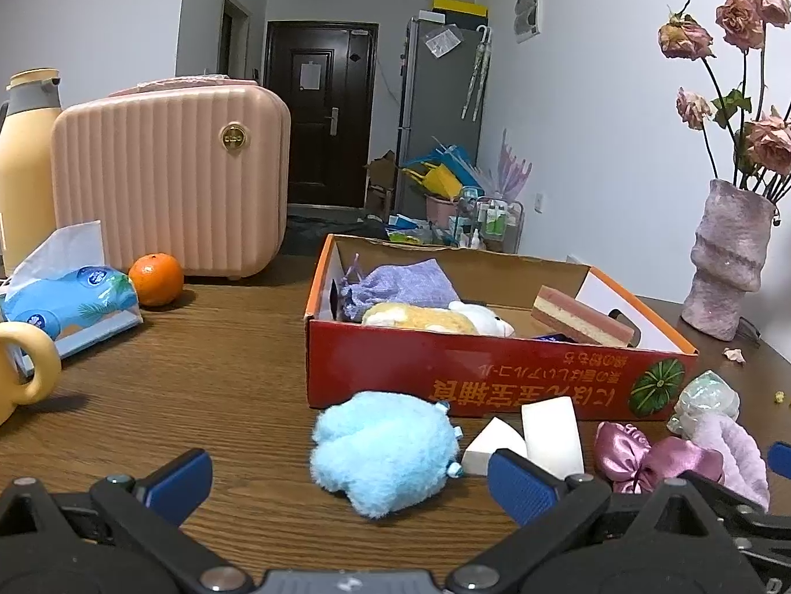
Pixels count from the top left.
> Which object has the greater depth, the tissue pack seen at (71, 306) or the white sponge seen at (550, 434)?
tissue pack
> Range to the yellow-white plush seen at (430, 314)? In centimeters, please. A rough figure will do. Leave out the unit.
34
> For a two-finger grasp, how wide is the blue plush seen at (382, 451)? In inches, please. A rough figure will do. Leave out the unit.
3
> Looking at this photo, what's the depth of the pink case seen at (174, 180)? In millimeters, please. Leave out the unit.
446
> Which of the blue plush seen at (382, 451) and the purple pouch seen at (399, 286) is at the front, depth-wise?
blue plush
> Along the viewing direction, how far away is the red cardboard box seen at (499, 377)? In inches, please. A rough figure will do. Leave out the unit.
12
